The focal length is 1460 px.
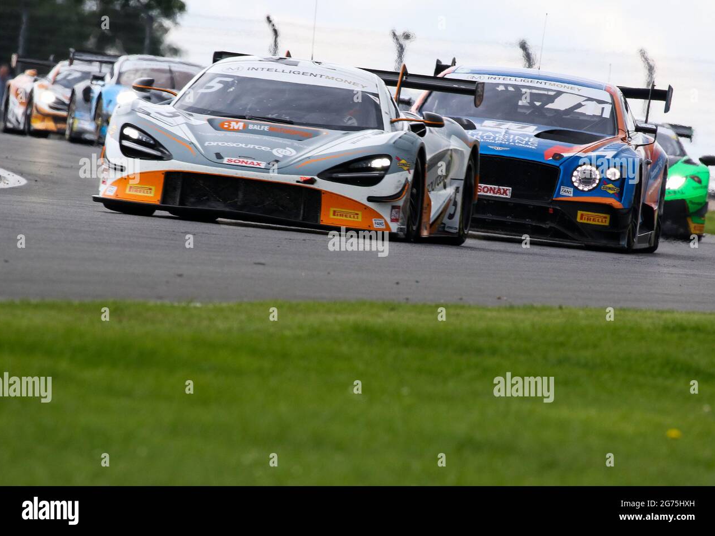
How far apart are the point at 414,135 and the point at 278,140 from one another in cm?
117

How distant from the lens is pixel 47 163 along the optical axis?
18080 millimetres

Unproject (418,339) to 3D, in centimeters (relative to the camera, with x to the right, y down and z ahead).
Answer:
(26, 30, 615)

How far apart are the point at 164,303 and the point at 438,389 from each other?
5.33 ft

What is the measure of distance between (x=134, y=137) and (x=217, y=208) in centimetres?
80

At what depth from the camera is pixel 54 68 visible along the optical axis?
27.5 meters

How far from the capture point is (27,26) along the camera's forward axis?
3775cm

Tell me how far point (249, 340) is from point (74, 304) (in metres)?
0.84

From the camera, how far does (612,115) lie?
46.7 ft

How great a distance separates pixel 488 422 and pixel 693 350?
2.44 meters

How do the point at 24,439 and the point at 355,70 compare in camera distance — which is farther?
the point at 355,70

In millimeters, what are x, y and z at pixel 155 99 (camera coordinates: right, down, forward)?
(-3102, -2590, 22486)

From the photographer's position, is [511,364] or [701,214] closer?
[511,364]

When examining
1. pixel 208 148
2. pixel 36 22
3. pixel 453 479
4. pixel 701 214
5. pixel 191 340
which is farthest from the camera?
pixel 36 22

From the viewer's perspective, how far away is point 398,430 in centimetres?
434

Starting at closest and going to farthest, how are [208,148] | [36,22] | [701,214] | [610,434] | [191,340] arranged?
[610,434]
[191,340]
[208,148]
[701,214]
[36,22]

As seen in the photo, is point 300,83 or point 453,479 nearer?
point 453,479

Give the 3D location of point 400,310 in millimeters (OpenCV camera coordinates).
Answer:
(203, 201, 6957)

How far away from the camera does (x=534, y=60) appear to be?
78.2 feet

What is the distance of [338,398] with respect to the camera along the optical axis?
15.6 feet

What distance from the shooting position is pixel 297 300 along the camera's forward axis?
706cm

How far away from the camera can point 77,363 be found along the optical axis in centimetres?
492

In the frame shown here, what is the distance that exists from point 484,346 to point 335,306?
0.90 metres
